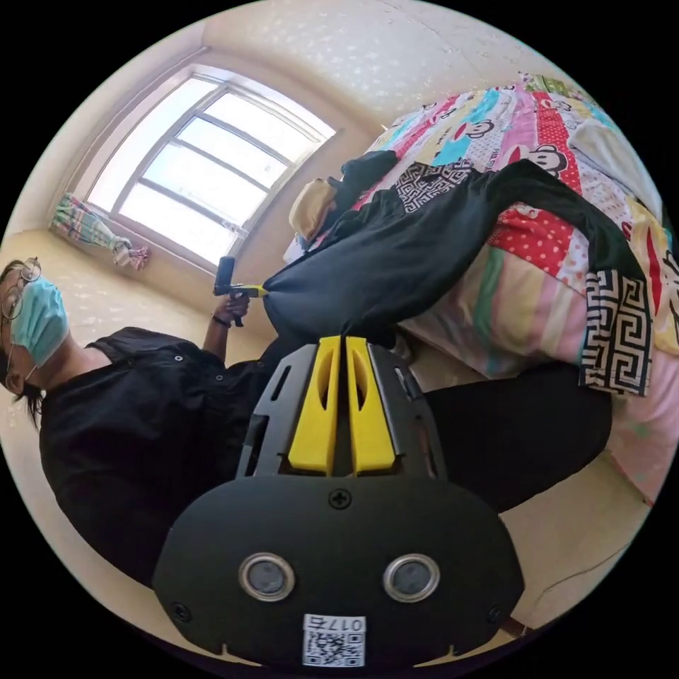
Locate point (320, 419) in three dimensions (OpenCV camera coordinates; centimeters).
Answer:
(-0.8, 2.7, 7.2)

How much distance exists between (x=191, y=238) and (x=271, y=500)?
1.991 metres

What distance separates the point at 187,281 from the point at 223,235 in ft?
1.609

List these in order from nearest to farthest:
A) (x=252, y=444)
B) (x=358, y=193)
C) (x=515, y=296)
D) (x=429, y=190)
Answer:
(x=252, y=444)
(x=515, y=296)
(x=429, y=190)
(x=358, y=193)

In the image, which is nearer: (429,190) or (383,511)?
(383,511)

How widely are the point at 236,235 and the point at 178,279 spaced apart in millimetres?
611

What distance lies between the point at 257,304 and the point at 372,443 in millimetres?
1767

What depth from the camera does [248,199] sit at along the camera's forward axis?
134.6 centimetres

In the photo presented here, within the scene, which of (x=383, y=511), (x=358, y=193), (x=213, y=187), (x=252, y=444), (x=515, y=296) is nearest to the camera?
(x=383, y=511)

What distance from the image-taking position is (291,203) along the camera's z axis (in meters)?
1.377

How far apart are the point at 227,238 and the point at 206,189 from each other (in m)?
0.503

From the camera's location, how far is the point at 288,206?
4.525ft

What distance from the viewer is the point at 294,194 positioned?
135.4 cm

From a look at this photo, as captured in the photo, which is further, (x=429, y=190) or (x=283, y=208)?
(x=283, y=208)

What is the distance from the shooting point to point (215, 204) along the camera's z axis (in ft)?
4.053

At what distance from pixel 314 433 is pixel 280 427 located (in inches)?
0.51

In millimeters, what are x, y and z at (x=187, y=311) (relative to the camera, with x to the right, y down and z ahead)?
(-1213, -277, 1286)

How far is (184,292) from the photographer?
1323mm

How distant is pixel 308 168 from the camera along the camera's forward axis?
1.294 meters

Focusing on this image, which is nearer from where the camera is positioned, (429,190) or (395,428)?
(395,428)

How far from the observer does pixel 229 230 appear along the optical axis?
1.346 m

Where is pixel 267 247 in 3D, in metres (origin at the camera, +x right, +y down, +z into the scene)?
(-0.607, -0.821, 1.465)

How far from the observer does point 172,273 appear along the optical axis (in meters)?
1.222
